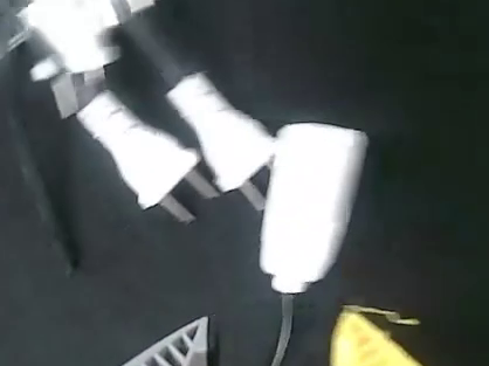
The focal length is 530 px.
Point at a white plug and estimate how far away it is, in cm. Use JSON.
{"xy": [318, 159], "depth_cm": 17.3}
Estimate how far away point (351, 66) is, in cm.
19.1
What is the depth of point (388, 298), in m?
0.20
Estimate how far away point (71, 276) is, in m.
0.21
